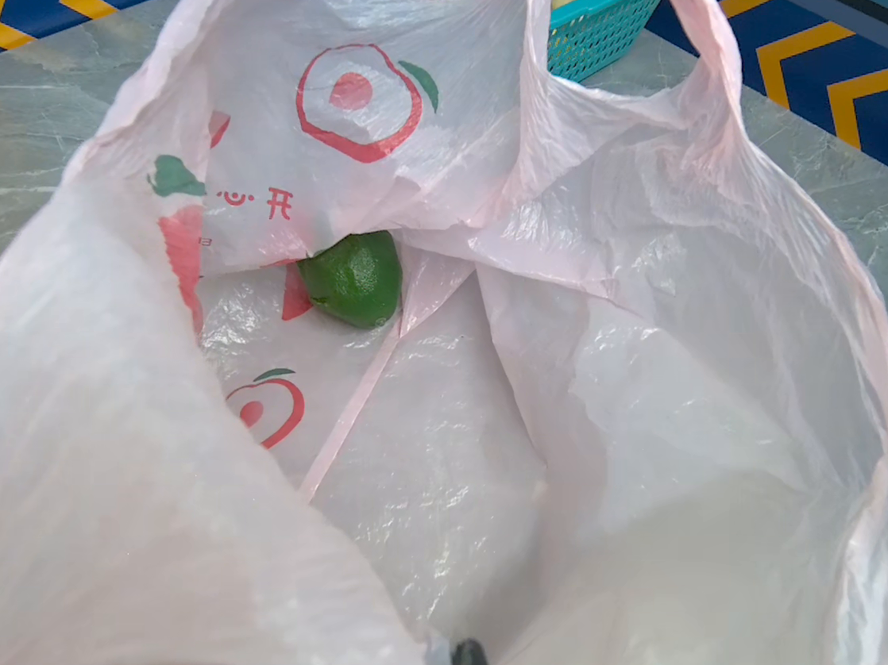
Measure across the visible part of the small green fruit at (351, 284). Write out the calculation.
Actual span ≈ 5.8 cm
Edge pixels: (311, 300), (401, 267)
Span in the image = √((401 - 311)² + (300 - 267)²) = 96 px
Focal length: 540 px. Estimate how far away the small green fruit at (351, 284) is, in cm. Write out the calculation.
Depth = focal length · actual span / span in the image = 540 · 5.8 / 96 = 32.6 cm
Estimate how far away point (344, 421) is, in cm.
32.2
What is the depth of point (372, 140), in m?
0.24
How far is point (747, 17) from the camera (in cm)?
57.0
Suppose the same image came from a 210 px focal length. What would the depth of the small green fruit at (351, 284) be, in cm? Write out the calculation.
Depth = focal length · actual span / span in the image = 210 · 5.8 / 96 = 12.7 cm
